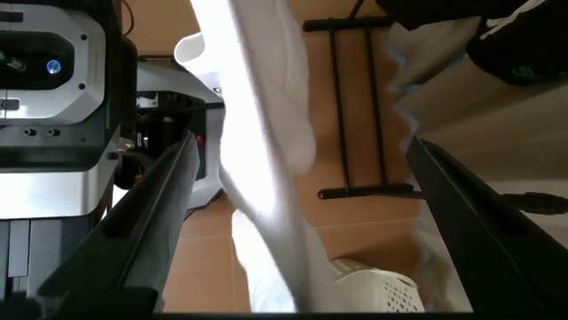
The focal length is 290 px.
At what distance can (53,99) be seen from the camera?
29.1 cm

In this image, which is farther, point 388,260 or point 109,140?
point 388,260

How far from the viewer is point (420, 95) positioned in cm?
120.4

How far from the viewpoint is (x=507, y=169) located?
0.801 meters

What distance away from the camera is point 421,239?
4.098 ft

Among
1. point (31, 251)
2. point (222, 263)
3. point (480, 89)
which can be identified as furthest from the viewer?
point (222, 263)

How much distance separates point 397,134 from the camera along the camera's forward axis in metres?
1.275

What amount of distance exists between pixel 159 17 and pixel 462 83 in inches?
49.19

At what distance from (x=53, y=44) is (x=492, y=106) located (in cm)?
99.2

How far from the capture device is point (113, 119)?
33.2 cm

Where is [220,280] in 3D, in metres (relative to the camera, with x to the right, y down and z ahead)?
(-0.266, 0.497, 1.229)

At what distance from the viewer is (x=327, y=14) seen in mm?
1301

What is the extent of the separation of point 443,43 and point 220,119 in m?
0.845

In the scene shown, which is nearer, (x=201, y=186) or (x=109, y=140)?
(x=109, y=140)

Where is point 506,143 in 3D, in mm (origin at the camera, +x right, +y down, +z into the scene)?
(668, -59, 863)

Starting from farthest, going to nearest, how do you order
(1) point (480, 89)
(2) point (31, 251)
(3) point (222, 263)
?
1. (3) point (222, 263)
2. (1) point (480, 89)
3. (2) point (31, 251)

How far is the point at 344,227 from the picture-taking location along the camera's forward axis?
1.245 meters

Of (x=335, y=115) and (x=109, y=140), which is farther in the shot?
(x=335, y=115)

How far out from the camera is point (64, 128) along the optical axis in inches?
12.18

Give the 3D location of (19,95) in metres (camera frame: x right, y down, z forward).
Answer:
(-0.265, -0.068, 0.288)

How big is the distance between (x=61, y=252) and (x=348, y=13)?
137.2cm

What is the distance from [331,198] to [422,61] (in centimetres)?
67.7

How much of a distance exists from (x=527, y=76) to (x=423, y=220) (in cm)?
74.4
